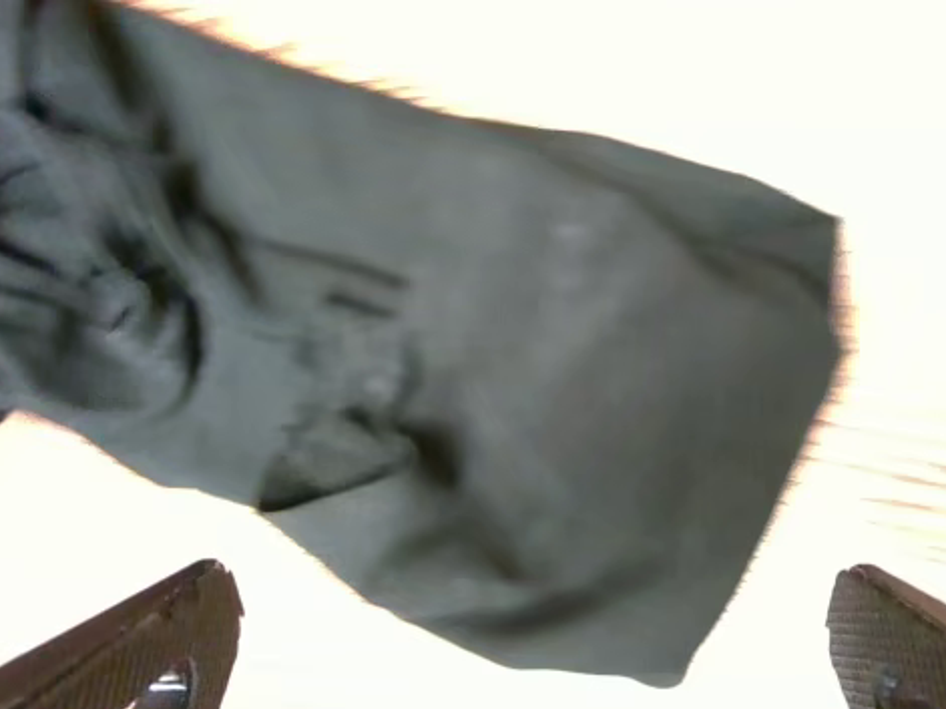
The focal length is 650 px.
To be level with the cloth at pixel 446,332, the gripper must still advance 160 millimeters.
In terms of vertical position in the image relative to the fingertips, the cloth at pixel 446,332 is further up.
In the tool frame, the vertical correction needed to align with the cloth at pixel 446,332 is 24 millimeters down.
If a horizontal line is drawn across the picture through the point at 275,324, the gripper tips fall below it.
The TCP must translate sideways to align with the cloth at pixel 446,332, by 34 millimeters to the left.
